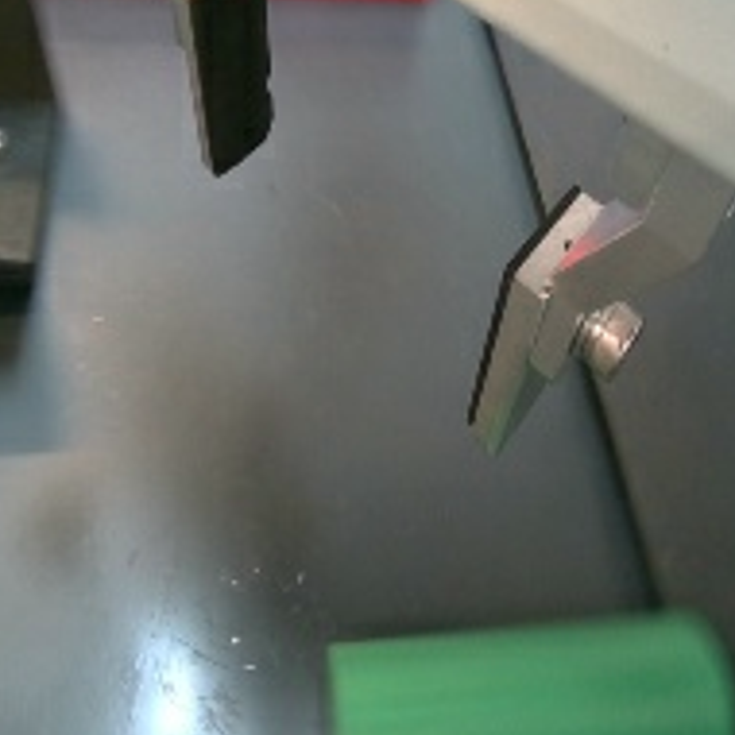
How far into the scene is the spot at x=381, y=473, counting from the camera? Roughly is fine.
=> 20 cm.
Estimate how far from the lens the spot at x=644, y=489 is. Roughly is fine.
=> 20 cm.
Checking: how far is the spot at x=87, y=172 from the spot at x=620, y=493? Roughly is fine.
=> 23 cm.
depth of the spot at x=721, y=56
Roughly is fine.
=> 6 cm.
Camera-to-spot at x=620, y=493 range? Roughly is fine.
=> 21 cm.
